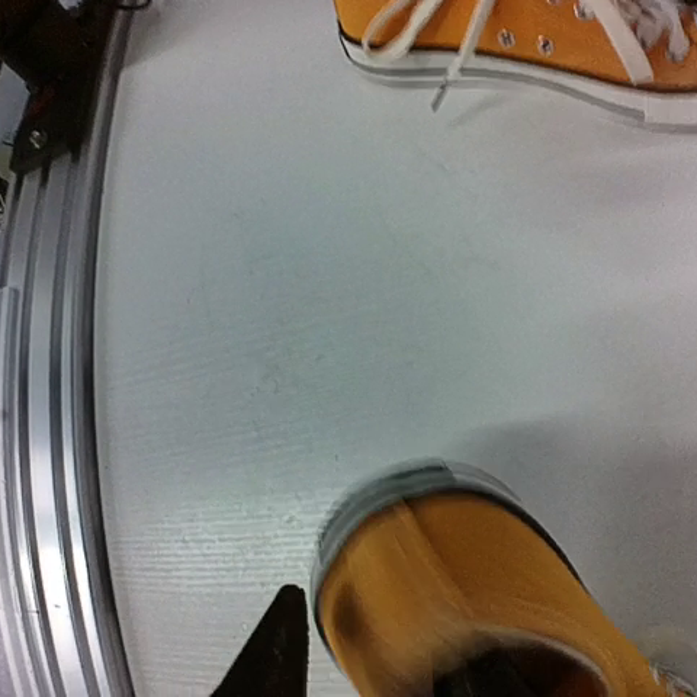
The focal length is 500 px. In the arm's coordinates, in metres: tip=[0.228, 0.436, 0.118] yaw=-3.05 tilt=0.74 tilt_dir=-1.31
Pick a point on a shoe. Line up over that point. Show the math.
Shoe: pixel (654, 61)
Going straight down, the gripper lands at: (418, 538)
Offset right in the image ~ 0.131 m
Offset up in the image ~ 0.215 m
Image right, in the arm's axes = (cos(yaw), sin(yaw)) = (cos(-3.05), sin(-3.05)) = (-0.996, -0.091)
Image up, in the arm's axes = (-sin(yaw), cos(yaw)) = (0.091, -0.996)
Move = offset right * image right + offset up * image up = 0.131 * (-0.996, -0.091) + 0.215 * (0.091, -0.996) = (-0.111, -0.226) m
Goal = tip + move = (0.228, 0.436) + (-0.111, -0.226) = (0.117, 0.210) m
Distance to move = sqrt((-0.111)**2 + (-0.226)**2) = 0.252 m
Already lined up (within 0.02 m)? 0.252 >= 0.02, so no
